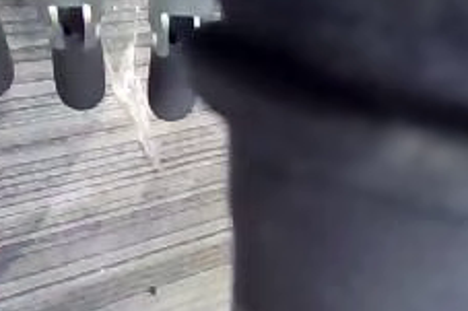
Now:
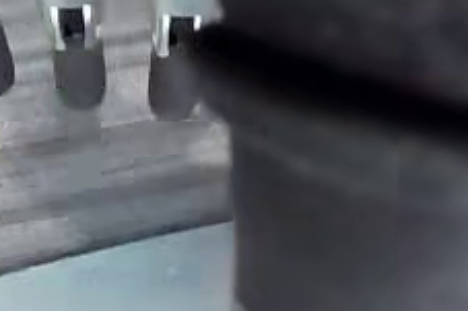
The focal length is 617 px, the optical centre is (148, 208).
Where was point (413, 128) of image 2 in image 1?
on the gripper
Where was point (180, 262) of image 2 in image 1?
out of view
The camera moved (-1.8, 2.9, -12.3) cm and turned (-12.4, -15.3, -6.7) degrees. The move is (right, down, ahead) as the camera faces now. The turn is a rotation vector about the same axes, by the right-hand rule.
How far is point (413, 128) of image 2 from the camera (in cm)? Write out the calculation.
In image 1: it moves with the camera, so can't triangulate
Estimated depth ≈ 4.8 cm
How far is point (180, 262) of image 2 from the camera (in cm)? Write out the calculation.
In image 1: out of view, so can't triangulate
Estimated depth ≈ 57.1 cm
